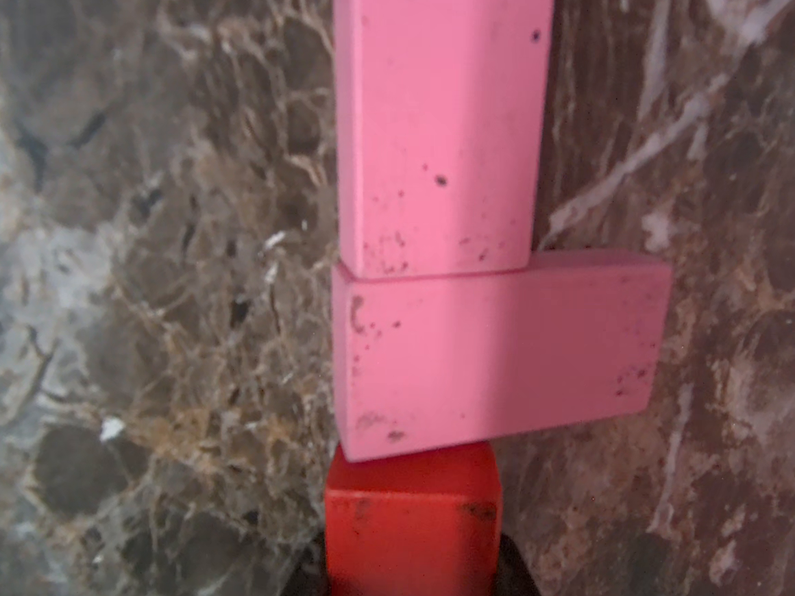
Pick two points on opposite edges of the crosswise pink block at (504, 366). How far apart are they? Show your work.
Real span ≈ 2.9 cm
Endpoints: (499, 273), (508, 435)
Apparent span = √((508 - 499)² + (435 - 273)²) = 162 px
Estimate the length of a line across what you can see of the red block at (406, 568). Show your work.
Real span ≈ 2.9 cm
Endpoints: (325, 568), (496, 568)
Apparent span = 496 - 325 = 171 px
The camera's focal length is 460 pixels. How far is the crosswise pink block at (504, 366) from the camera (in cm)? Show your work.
Distance from the camera = focal length · real span / apparent span = 460 · 2.9 / 162 = 8.2 cm
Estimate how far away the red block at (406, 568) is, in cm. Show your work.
Distance from the camera = focal length · real span / apparent span = 460 · 2.9 / 171 = 7.8 cm
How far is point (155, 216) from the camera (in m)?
0.071
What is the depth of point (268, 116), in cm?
7.2
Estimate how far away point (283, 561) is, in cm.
9.5
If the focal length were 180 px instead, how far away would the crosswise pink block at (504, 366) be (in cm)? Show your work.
Distance from the camera = focal length · real span / apparent span = 180 · 2.9 / 162 = 3.2 cm
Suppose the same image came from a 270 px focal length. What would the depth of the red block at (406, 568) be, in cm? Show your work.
Distance from the camera = focal length · real span / apparent span = 270 · 2.9 / 171 = 4.6 cm
